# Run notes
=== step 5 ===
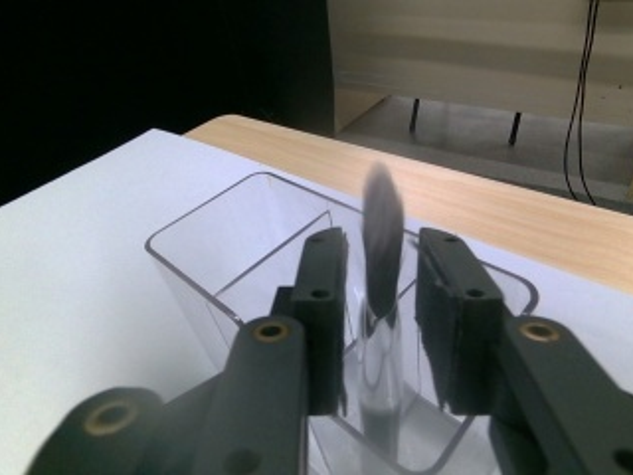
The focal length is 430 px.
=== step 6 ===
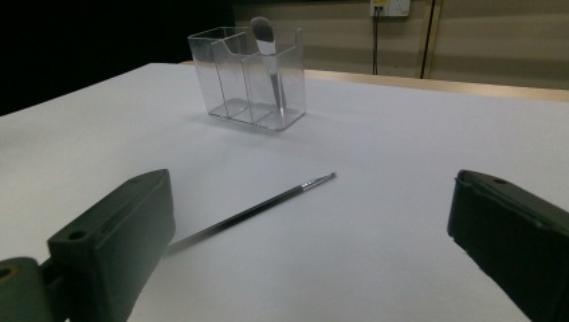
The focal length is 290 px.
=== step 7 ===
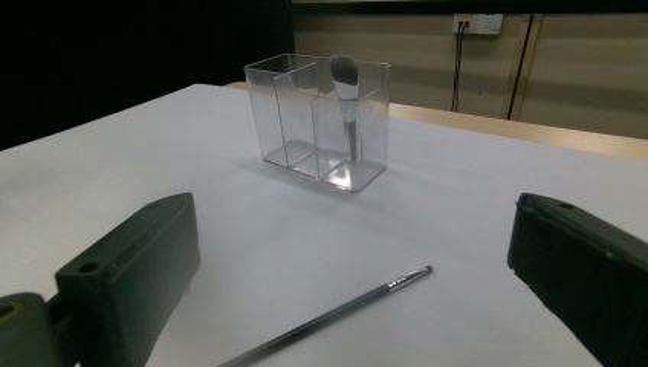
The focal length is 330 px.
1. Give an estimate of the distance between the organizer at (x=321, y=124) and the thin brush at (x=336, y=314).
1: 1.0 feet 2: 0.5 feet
2
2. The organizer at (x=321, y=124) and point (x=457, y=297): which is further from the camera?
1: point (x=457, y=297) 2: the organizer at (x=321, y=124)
2
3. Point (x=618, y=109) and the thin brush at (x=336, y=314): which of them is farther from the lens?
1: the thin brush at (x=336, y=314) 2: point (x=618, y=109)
2
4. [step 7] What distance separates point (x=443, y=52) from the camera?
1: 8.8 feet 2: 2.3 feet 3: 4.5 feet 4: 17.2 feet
3
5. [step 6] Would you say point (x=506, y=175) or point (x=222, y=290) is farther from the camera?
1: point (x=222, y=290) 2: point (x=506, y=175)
2
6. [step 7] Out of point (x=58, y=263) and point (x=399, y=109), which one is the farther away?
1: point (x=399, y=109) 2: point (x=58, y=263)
1
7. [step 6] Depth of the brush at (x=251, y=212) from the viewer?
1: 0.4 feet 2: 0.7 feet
2
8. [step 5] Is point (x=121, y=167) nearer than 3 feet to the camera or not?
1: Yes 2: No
1
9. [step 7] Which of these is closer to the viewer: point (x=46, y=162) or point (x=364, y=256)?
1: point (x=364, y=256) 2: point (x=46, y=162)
1
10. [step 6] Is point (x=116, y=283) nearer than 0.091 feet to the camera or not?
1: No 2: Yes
1
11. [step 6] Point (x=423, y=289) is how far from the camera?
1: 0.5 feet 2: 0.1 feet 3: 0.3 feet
1
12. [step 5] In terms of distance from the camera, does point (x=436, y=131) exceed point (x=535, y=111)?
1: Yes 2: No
1
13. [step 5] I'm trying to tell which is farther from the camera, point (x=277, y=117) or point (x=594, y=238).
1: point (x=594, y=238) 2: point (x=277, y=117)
2
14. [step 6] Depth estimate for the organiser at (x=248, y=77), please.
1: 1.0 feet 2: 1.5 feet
1
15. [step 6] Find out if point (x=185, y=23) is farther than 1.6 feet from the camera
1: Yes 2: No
1
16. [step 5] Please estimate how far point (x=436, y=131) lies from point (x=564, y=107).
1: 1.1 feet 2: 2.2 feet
2
